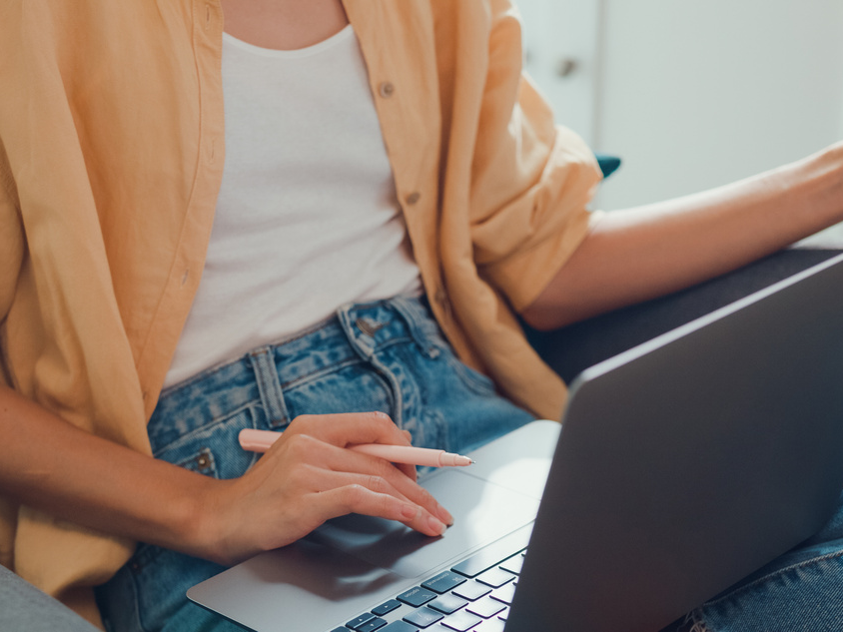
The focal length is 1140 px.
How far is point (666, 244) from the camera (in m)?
0.840
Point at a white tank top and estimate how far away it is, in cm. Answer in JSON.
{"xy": [294, 203], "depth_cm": 77.4}
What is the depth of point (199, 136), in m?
0.717
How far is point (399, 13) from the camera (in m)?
0.827
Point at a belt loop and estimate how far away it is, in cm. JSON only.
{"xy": [269, 385], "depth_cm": 74.5}
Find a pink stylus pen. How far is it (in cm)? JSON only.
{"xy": [368, 447], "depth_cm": 66.0}
